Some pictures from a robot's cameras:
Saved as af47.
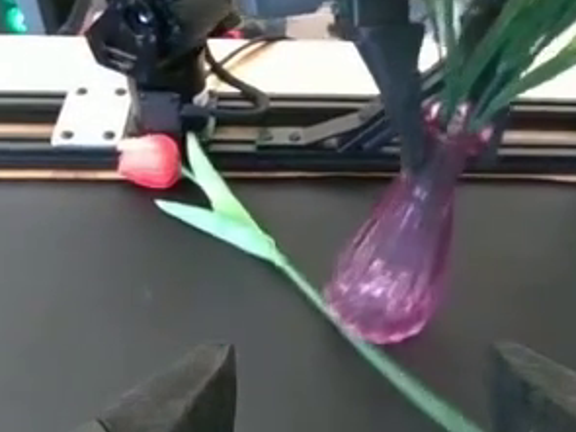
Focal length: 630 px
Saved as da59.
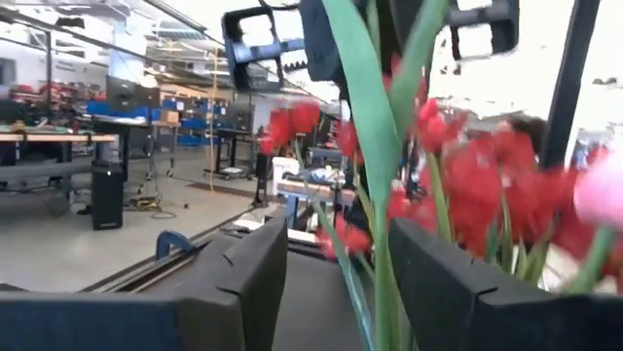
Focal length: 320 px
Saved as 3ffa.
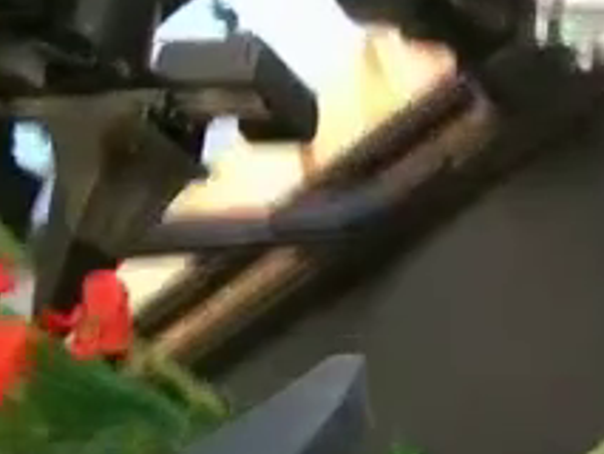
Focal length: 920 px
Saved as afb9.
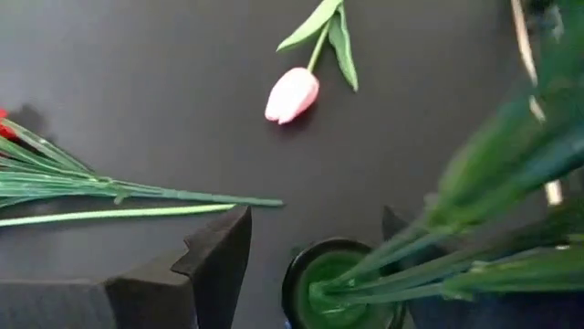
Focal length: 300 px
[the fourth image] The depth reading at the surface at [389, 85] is 26.4cm.
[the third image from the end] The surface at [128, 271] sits 234.6cm from the camera.
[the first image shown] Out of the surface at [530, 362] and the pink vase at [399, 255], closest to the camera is the surface at [530, 362].
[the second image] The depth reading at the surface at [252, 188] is 537.5cm.
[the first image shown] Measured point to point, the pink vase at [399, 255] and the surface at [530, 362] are 22.8cm apart.
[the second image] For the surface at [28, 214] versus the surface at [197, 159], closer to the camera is the surface at [28, 214].
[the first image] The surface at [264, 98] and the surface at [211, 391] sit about 43.3cm from each other.
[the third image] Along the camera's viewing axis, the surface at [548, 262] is 48.8cm out.
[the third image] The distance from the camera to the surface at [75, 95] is 32.8cm.
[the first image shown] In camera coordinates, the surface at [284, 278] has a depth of 40.6cm.
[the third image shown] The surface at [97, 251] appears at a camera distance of 33.2cm.
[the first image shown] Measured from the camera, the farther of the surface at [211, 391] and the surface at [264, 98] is the surface at [264, 98].
